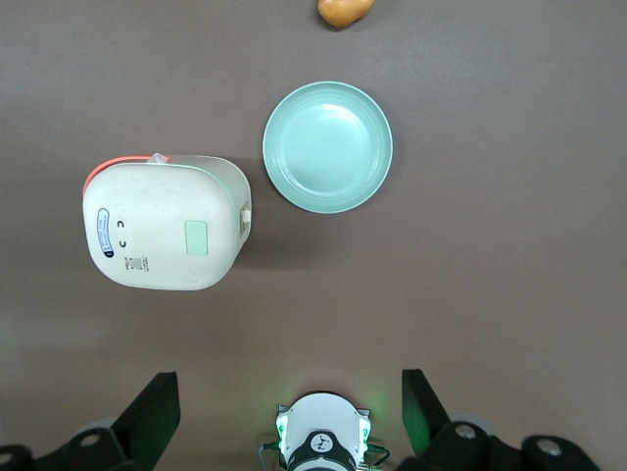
[request] So how much further back is pixel (445,305) than pixel (324,132), then?
[reply] 8.9 centimetres
[request] How far are pixel (445,305) and pixel (468,36) from each other?
[reply] 43.6 centimetres
[request] the camera and pixel (582,215) less than 100 centimetres apart?
[reply] yes
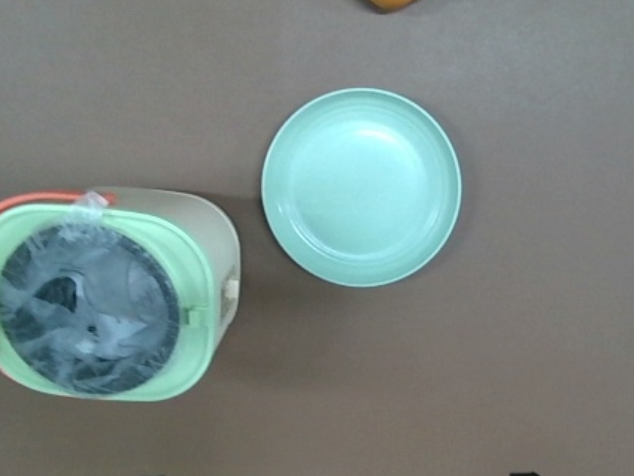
[request] So how much further back is pixel (498,315) than pixel (172,287), then?
[reply] 17.4 centimetres
[request] How far are pixel (352,449) and pixel (309,378) from each other?
[reply] 10.5 centimetres
[request] the camera and pixel (352,449) less than 32 centimetres apart?
[reply] no
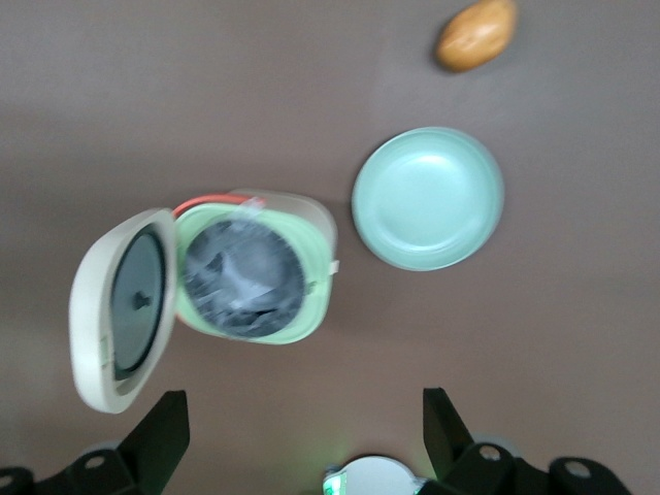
[request] How far are pixel (362,74) and pixel (354,223) from each other?
[reply] 20.5 centimetres
[request] the camera and pixel (354,223) less than 98 centimetres apart?
[reply] yes
